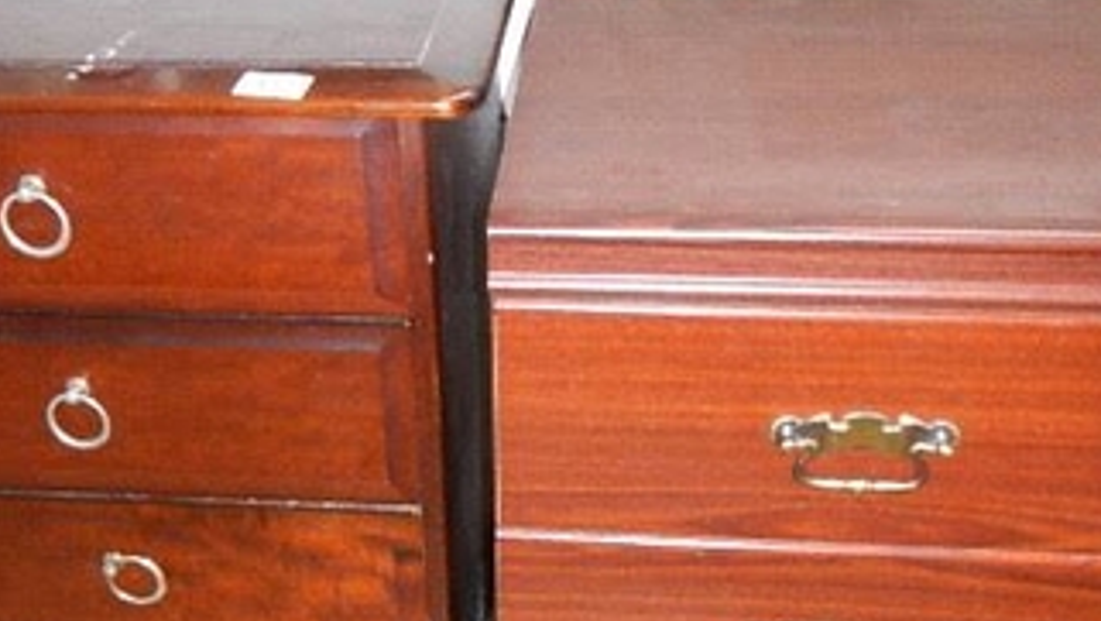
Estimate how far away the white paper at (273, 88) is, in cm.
98.2
